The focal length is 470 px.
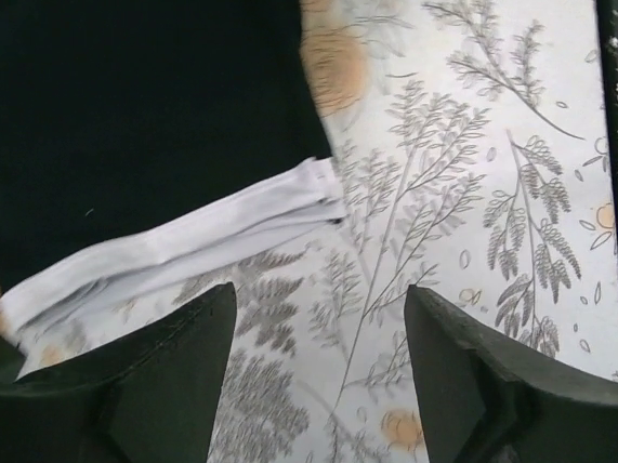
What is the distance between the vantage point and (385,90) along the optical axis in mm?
209

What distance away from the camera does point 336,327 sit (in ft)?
0.742

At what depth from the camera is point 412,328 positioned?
0.458 ft

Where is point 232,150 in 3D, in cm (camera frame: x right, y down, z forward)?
(-3.6, -3.8, 22.3)

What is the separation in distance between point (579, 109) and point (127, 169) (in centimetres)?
21.0

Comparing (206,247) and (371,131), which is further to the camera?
(206,247)

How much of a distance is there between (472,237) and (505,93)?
6.3cm

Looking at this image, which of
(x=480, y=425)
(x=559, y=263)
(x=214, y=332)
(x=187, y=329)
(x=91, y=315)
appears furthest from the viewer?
(x=91, y=315)

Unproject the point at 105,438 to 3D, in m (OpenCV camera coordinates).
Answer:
(-0.030, 0.030, 0.068)

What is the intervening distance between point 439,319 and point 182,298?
0.558 ft

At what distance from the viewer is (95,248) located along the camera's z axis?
24.7 centimetres

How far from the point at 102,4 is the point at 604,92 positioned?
234mm

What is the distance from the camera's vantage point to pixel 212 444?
0.826 feet

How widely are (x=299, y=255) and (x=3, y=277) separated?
166mm

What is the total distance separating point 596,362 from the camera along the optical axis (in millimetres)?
196

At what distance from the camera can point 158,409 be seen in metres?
0.088

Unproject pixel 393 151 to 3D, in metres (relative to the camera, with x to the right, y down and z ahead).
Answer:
(0.038, -0.036, 0.211)

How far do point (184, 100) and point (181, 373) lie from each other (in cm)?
16.0

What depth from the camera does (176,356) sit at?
3.93 inches

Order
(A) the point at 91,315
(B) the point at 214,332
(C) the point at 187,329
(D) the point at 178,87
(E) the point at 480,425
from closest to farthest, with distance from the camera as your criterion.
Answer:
(E) the point at 480,425
(C) the point at 187,329
(B) the point at 214,332
(D) the point at 178,87
(A) the point at 91,315

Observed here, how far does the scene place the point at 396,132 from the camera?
209mm

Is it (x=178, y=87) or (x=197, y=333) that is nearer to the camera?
(x=197, y=333)

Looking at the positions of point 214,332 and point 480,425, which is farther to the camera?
point 214,332
